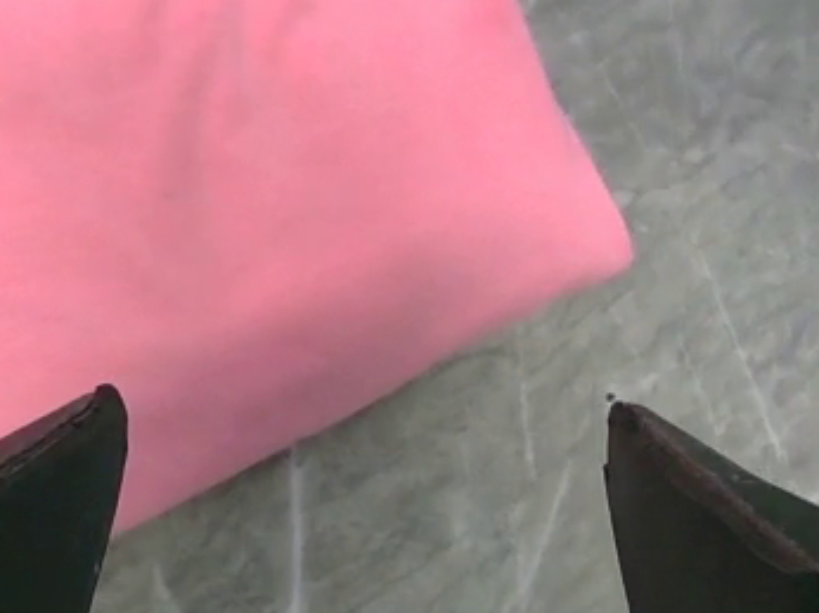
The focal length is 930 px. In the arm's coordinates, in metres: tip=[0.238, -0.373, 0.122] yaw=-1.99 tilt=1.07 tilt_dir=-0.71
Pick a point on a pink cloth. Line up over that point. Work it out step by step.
Pink cloth: at (114, 53)
Spot straight below the gripper: (191, 414)
Gap right in the picture ~ -0.024 m
Gap up in the picture ~ 0.093 m
Picture right, in the arm's axes = (cos(yaw), sin(yaw)) = (cos(-1.99), sin(-1.99)) = (-0.407, -0.913)
Picture up, in the arm's axes = (-sin(yaw), cos(yaw)) = (0.913, -0.407)
Move = gap right * picture right + gap up * picture up = -0.024 * (-0.407, -0.913) + 0.093 * (0.913, -0.407) = (0.095, -0.016) m
Target = tip + move = (0.238, -0.373) + (0.095, -0.016) = (0.333, -0.389) m
Length of the move = sqrt(0.095**2 + (-0.016)**2) = 0.096 m
Lined up to begin with (within 0.02 m)? 0.096 >= 0.02, so no
